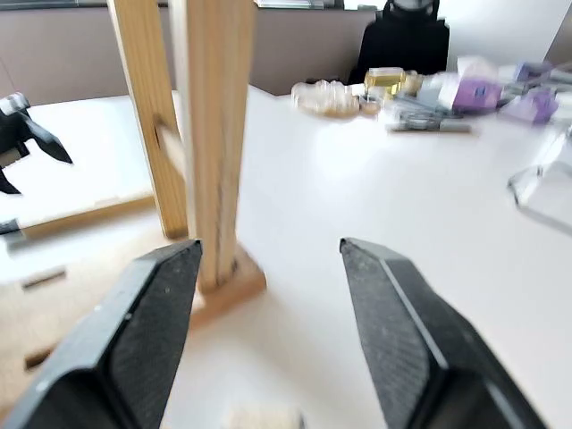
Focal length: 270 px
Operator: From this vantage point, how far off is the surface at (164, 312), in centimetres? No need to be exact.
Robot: 7
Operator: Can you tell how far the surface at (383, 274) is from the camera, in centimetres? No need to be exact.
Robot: 7
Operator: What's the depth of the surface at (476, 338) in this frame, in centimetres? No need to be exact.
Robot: 5
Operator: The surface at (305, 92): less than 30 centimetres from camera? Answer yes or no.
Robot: no
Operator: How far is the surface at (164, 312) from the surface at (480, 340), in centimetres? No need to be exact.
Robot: 7
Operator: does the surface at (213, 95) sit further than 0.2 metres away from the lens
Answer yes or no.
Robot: no
